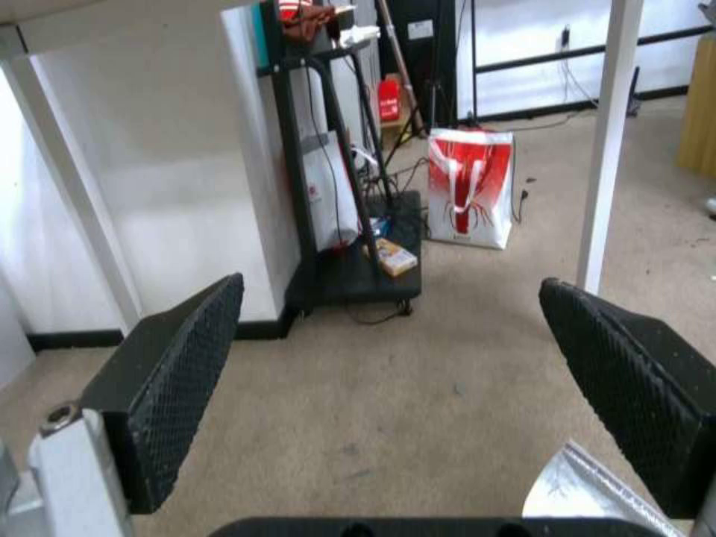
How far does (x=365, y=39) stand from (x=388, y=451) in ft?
2.917

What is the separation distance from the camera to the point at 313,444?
0.774 metres

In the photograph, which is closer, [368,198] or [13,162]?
[13,162]

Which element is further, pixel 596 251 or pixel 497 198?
pixel 497 198

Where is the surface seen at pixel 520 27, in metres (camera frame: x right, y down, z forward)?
(1.121, -1.279, 2.468)

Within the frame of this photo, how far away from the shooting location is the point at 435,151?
1.275 metres

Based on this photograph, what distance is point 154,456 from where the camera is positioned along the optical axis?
0.071 m

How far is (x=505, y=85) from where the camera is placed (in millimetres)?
2598

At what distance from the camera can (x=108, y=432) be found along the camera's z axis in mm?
67

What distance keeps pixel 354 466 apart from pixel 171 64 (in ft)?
2.588

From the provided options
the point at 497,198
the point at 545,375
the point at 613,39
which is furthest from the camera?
the point at 497,198

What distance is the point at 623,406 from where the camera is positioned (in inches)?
3.32

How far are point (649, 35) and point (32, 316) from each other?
11.351 feet

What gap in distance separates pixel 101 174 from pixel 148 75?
0.879 feet

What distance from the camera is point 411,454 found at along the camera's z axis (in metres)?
0.720

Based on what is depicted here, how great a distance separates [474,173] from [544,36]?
6.038ft

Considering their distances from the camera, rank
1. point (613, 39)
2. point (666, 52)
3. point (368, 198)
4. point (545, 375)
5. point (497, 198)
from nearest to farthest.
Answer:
point (613, 39) < point (545, 375) < point (497, 198) < point (368, 198) < point (666, 52)

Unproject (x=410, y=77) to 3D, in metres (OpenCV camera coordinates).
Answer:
(0.379, -1.064, 2.610)

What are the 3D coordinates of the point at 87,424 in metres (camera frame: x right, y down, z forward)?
(-0.047, 0.019, 0.062)

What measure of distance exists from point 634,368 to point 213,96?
0.923 metres

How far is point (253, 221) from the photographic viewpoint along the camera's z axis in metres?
0.949

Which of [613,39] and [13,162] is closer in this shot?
[613,39]

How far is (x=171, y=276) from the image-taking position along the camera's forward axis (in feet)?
3.437
